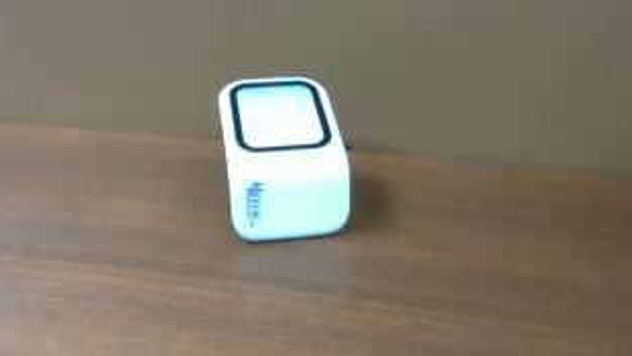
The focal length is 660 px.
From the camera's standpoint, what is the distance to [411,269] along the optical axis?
1.496 ft

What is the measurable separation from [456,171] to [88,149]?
350mm

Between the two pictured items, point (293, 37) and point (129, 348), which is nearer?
point (129, 348)

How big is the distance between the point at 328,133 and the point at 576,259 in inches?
7.98

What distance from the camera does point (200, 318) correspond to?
40.9 centimetres

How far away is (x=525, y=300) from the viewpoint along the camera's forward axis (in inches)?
16.71

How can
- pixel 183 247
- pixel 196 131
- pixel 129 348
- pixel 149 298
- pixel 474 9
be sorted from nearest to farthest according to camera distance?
pixel 129 348, pixel 149 298, pixel 183 247, pixel 474 9, pixel 196 131

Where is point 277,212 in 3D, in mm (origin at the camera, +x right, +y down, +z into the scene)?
(-27, 25, 480)

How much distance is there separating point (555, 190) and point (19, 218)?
17.35 inches

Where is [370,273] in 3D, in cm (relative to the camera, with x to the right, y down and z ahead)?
(3.8, 6.5, 45.1)

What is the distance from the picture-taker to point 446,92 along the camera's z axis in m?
0.60

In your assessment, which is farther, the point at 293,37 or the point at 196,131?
the point at 196,131

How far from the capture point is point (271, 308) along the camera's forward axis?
0.42 meters

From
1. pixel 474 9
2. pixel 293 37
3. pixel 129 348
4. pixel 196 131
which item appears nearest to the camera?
pixel 129 348

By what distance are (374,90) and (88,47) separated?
11.24 inches

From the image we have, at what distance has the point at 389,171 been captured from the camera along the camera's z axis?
59.2 cm

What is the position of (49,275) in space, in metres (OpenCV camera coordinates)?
(-0.179, 0.066, 0.450)

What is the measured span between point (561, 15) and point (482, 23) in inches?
2.57

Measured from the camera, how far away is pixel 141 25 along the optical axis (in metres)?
0.63

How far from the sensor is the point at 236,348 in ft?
1.26

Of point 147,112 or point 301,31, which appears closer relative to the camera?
point 301,31

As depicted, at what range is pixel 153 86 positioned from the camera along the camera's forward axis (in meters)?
0.66

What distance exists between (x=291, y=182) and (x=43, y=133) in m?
0.34
